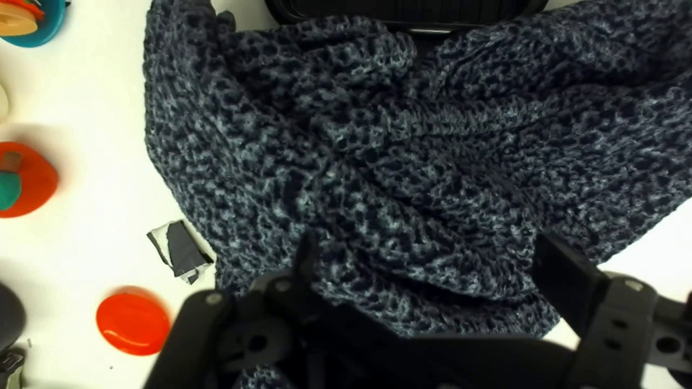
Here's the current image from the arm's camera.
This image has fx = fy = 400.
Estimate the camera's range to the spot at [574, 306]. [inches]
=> about 5in
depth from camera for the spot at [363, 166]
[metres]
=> about 0.26m
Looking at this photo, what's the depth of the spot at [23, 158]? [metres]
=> about 0.42m
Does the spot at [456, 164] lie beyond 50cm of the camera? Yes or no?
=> no
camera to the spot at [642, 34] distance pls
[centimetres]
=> about 32cm
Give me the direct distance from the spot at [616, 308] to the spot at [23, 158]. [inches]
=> about 21in
